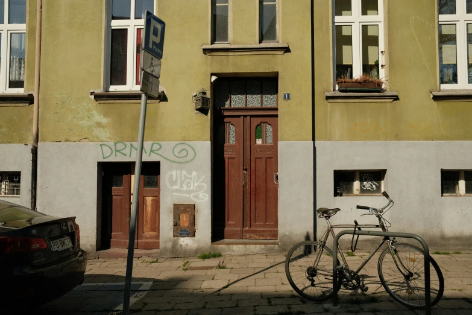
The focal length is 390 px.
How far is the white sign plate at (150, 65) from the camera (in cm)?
435.9
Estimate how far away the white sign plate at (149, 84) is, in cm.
434.4
